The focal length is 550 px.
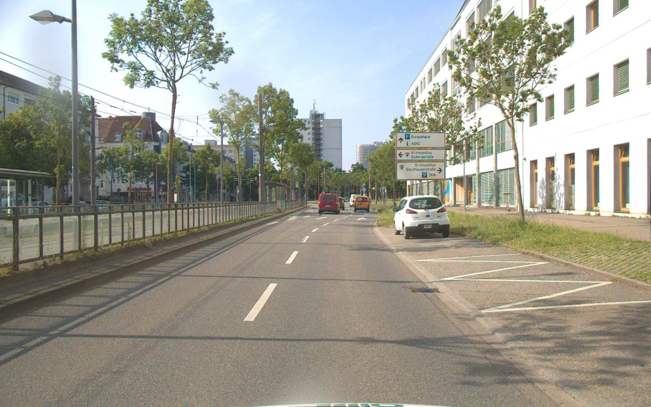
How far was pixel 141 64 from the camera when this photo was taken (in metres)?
17.2

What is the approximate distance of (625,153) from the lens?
986 inches

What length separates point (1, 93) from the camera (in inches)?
2623

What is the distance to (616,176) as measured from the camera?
25.1 m

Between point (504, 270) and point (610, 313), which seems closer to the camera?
point (610, 313)

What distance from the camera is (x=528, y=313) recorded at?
7289 millimetres

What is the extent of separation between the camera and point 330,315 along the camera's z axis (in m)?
7.25

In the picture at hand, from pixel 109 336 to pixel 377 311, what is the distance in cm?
345

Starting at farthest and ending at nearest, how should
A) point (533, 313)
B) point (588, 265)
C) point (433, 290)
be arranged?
point (588, 265)
point (433, 290)
point (533, 313)

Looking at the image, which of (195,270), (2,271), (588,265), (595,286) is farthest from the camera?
(195,270)

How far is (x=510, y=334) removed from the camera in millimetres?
6365

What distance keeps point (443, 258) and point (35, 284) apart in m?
9.08

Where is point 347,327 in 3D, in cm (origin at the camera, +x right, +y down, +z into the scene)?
(19, 145, 658)

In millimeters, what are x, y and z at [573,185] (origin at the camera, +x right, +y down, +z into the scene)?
(13501, -765, 30485)

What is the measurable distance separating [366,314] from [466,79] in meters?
15.2

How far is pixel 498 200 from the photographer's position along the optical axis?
43.5 m

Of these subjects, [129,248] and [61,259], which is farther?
[129,248]

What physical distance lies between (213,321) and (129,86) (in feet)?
42.7

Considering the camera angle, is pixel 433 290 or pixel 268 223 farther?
pixel 268 223

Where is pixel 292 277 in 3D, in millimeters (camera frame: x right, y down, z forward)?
(-745, 1435, 10622)

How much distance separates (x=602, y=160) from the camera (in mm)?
26211

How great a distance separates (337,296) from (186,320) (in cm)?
267

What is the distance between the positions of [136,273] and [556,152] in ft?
88.8
